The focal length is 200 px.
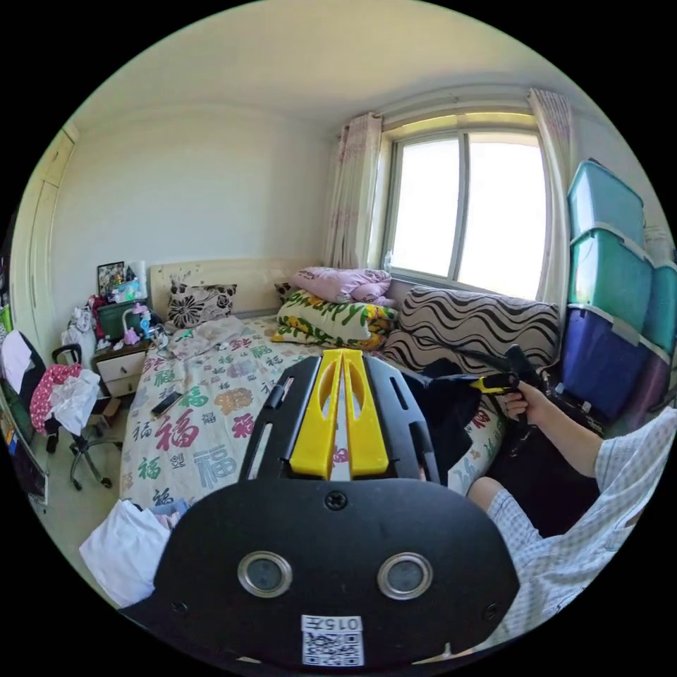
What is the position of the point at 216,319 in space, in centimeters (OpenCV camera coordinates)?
(-123.3, -25.4, 169.8)

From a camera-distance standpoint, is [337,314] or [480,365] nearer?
[480,365]

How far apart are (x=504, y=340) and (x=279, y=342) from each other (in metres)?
1.65

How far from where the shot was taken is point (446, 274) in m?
1.63

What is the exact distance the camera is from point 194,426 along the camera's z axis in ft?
2.39

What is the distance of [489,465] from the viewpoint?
2.337ft

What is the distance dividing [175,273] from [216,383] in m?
1.50

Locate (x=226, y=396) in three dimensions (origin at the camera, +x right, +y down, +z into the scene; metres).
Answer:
(-0.636, 0.279, 0.955)

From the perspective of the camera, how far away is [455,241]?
1448 millimetres

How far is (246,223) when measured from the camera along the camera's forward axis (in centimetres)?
183.2

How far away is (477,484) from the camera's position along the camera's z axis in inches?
21.40

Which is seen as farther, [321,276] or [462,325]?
[321,276]

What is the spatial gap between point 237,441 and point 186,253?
2.04m

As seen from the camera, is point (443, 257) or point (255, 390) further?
point (443, 257)

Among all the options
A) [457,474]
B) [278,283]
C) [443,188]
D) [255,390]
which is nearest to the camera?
[457,474]

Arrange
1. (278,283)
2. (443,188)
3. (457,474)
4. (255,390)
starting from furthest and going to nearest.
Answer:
(278,283), (443,188), (255,390), (457,474)

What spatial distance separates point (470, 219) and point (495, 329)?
3.523 ft

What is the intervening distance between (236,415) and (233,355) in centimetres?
63.8

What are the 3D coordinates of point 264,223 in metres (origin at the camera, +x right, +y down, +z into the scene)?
(-0.917, -1.433, 1.962)

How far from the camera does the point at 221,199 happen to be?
60.96 inches

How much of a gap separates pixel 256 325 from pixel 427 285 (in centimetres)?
174.6

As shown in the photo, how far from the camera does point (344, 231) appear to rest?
2.04 meters

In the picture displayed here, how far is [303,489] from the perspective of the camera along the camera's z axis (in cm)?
4.9
